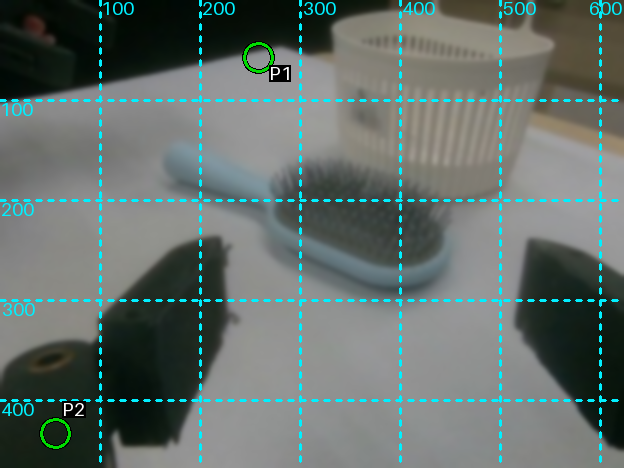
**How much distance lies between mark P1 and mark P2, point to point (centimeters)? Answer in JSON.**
{"result_cm": 66}

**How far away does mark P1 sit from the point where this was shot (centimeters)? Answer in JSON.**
{"result_cm": 64}

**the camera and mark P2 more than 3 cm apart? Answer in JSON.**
{"result": true}

